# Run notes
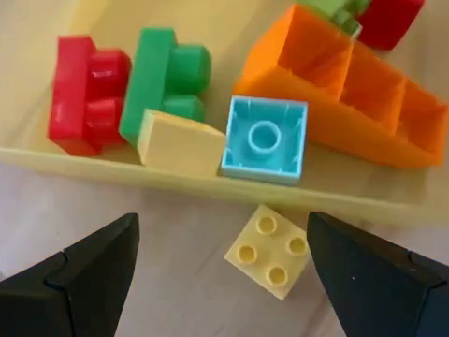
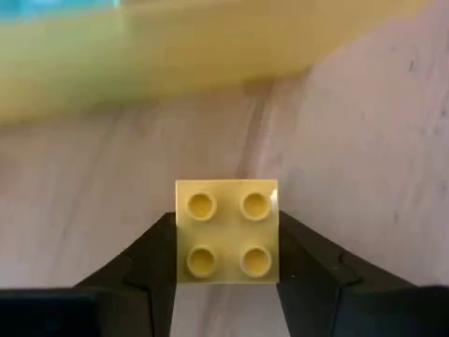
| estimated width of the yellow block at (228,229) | 3 centimeters |
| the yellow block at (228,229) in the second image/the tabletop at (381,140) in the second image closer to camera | the yellow block |
